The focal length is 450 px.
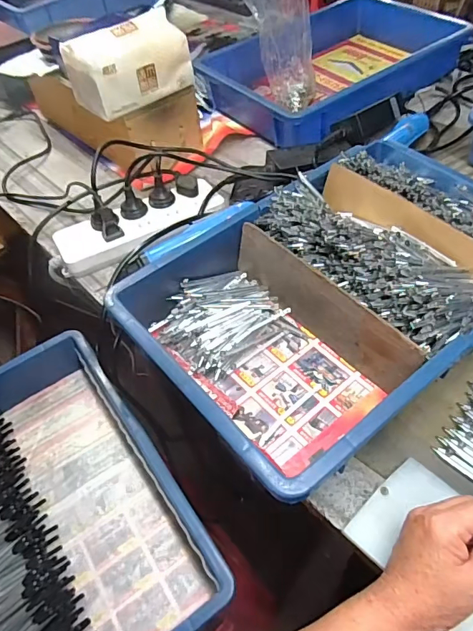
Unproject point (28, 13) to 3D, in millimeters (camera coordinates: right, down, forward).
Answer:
(-455, -664, 1061)

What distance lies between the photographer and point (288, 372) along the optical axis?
1.528ft

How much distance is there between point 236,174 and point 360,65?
447 millimetres

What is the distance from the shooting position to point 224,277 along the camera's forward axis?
545 millimetres

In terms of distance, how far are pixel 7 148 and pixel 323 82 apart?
578mm

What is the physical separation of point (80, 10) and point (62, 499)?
1.09 metres

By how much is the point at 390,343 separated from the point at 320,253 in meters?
0.14

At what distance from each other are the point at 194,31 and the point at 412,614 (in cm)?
117.1

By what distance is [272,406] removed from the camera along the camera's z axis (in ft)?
1.45

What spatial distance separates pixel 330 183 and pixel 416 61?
0.35m

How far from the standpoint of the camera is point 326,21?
92.9 cm

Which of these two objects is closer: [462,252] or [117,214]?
[462,252]

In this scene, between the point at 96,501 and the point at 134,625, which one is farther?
the point at 96,501

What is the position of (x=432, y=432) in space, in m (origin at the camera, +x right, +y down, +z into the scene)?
(0.189, 0.113, 0.413)

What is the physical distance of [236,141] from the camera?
2.519 ft

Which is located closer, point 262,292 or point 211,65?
point 262,292

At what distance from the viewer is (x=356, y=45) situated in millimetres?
931

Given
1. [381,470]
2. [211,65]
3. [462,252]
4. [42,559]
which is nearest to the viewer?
[381,470]

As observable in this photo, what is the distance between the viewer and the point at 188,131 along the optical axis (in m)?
0.74

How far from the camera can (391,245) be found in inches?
18.04

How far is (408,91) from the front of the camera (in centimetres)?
76.5

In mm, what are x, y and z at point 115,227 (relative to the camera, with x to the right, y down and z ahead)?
(-153, -112, 592)

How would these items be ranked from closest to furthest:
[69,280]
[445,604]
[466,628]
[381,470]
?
[445,604], [466,628], [381,470], [69,280]
